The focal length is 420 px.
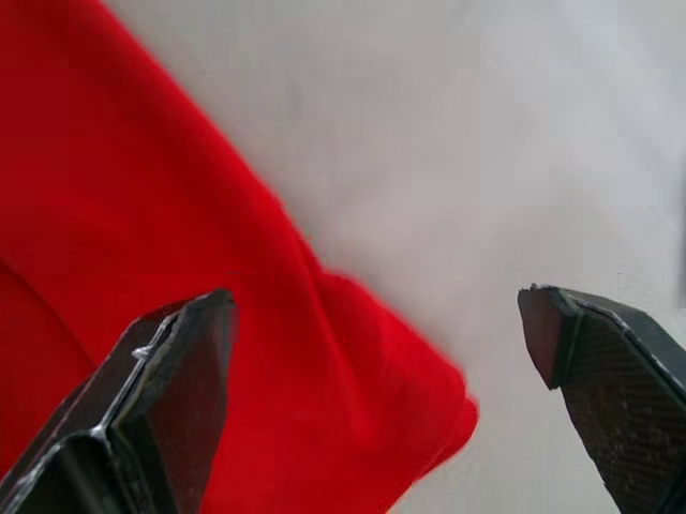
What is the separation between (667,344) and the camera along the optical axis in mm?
67

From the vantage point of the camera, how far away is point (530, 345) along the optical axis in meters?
0.098

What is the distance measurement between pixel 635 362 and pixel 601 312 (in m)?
0.013

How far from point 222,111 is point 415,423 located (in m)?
0.123

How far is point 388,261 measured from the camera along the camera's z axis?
0.493 ft

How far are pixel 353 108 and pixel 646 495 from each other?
0.138 metres

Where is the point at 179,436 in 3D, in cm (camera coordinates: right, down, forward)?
(-2.5, 2.8, 6.4)

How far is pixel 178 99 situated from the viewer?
0.138 metres

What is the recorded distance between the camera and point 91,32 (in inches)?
5.23

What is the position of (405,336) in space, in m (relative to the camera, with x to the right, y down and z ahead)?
(0.022, 0.028, 0.144)

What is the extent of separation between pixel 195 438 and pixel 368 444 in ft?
0.261

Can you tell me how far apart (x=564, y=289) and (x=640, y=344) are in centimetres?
2.4

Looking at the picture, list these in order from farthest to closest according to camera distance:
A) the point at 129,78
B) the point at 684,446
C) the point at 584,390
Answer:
the point at 129,78 → the point at 584,390 → the point at 684,446

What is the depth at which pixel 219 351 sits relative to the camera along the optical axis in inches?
3.29

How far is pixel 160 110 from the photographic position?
0.137m

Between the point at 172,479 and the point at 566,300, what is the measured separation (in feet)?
0.260

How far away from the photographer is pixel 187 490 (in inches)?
2.63

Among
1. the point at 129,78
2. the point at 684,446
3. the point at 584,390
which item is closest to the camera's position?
the point at 684,446

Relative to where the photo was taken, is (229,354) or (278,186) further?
(278,186)

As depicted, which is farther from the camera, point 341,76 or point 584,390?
point 341,76

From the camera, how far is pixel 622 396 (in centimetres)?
6.8

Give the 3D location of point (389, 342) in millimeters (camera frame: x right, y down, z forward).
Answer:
(16, 29, 140)

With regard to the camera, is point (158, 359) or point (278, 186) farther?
point (278, 186)
